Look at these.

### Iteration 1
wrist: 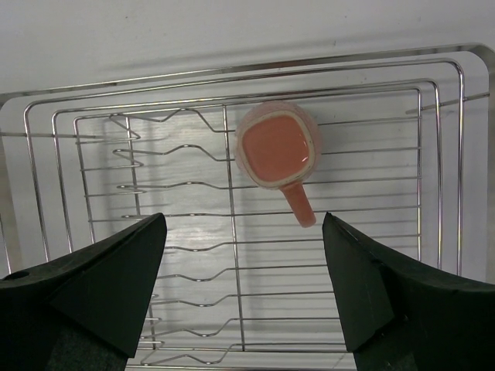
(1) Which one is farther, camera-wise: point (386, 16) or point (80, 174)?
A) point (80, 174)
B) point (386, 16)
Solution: A
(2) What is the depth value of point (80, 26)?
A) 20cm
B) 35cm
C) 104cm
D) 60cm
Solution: B

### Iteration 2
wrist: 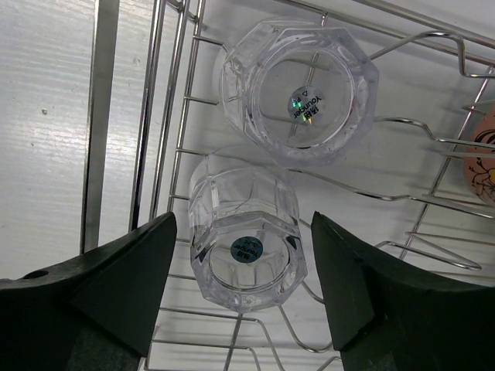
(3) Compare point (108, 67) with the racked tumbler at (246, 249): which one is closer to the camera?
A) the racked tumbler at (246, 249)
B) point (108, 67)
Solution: B
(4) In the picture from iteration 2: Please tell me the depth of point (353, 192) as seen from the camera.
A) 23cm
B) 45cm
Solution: A

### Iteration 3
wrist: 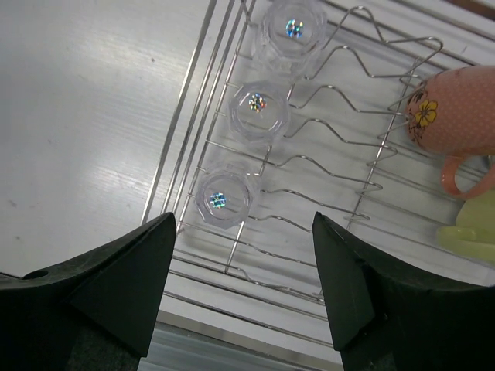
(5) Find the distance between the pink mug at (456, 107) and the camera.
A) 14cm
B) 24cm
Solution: B
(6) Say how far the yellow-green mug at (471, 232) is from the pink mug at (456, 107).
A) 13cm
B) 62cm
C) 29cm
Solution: A
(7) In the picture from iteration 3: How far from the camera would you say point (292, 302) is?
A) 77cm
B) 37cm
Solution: B

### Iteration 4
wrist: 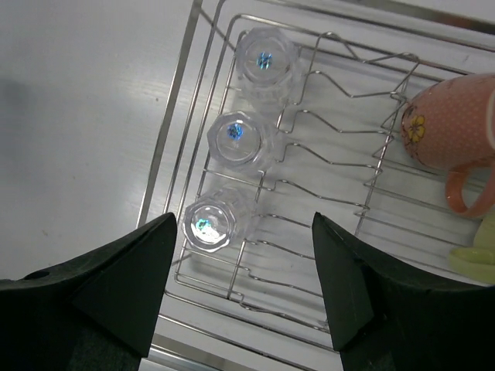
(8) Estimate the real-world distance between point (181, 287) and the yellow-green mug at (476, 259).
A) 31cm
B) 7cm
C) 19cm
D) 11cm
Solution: A
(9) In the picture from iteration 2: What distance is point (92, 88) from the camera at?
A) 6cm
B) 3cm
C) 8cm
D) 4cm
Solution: C
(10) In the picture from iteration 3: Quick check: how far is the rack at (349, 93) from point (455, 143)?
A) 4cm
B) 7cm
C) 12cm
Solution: C
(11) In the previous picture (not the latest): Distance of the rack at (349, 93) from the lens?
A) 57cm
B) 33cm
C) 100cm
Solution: B
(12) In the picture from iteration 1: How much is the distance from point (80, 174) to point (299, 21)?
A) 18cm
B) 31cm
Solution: B
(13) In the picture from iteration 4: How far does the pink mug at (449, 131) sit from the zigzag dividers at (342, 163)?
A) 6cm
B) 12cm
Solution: B
